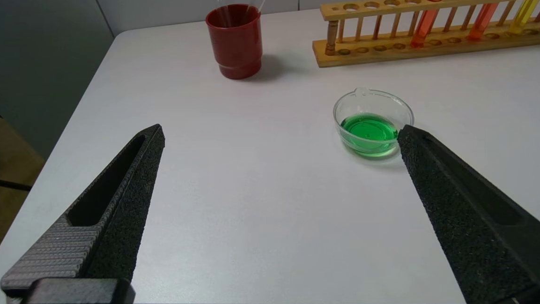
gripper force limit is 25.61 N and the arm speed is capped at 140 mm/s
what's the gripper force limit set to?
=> the gripper force limit is 25.61 N.
How far apart, point to point, are the bench at (250, 202) and the spot at pixel (399, 268)? Reply in plain English.
=> A straight line from the bench at (250, 202) to the spot at pixel (399, 268) would be 156 millimetres long.
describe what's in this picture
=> a gripper's two dark jaws reach over a white tabletop holding a clear dish of green liquid, a dark red cup and a wooden rack with coloured tubes.
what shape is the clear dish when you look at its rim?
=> its rim is round.
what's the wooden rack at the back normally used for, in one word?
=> holding
